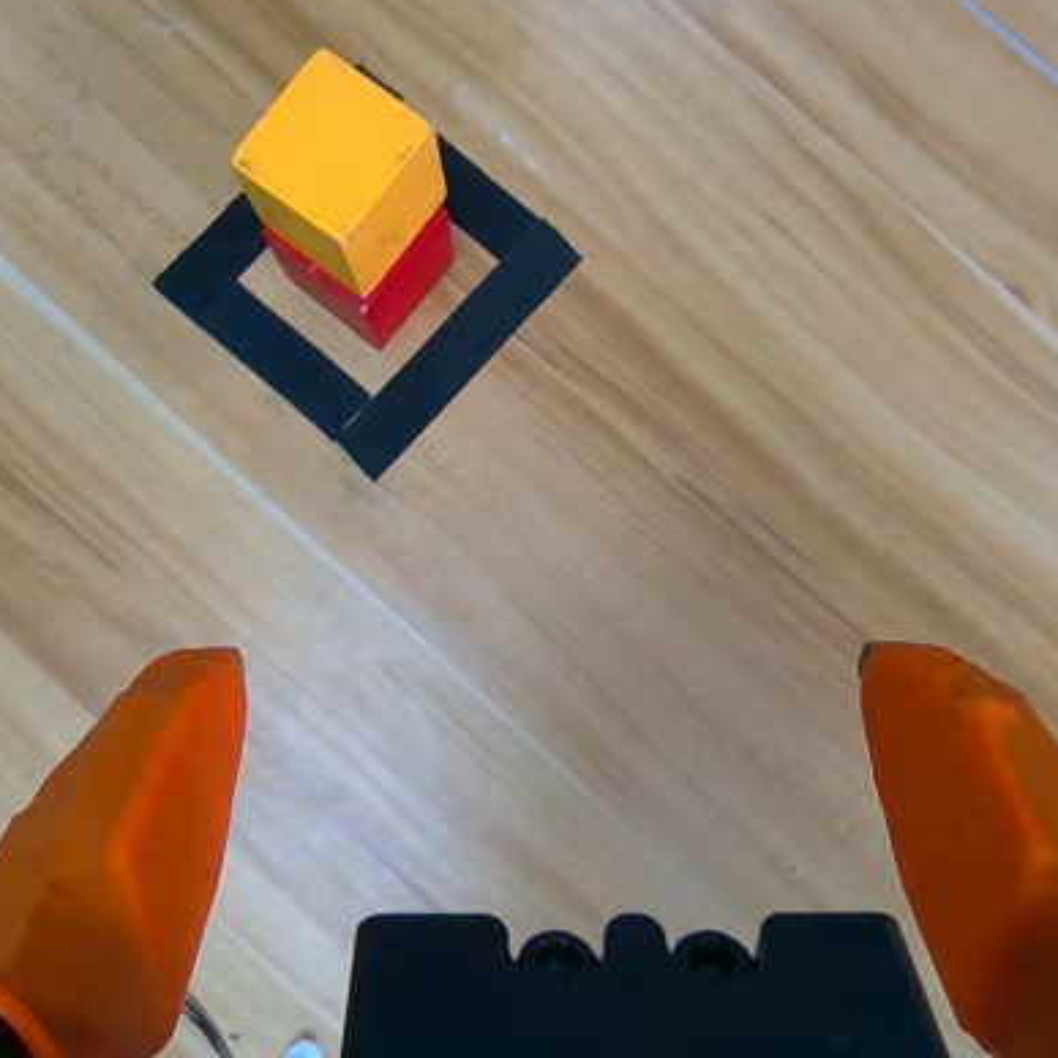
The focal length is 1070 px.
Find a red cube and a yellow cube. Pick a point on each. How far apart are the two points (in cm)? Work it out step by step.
Red cube: pixel (383, 312), depth ≈ 33.5 cm
Yellow cube: pixel (339, 164), depth ≈ 28.0 cm
Difference across the image ≈ 2.3 cm
Depth difference = 33.5 - 28.0 = 5.5 cm
Distance = √(difference across the image² + depth difference²) = √(2.3² + 5.5²) = 6.0 cm
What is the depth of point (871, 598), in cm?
35.0
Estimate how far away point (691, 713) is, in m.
0.35
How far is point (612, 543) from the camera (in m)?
0.35
